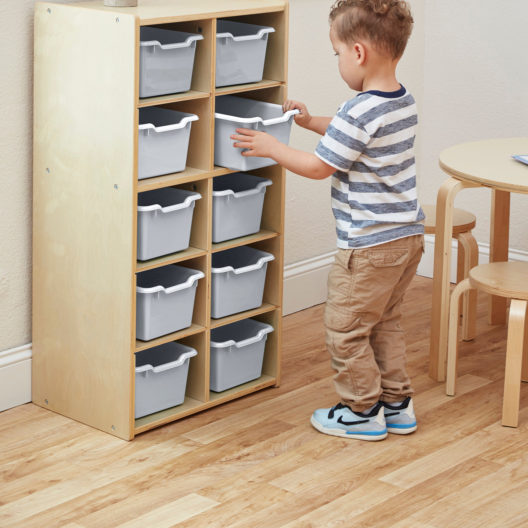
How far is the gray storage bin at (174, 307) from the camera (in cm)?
249.6
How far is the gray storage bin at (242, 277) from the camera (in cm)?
267.2
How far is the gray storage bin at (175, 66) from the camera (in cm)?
238.7
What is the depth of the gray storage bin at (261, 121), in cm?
254.1
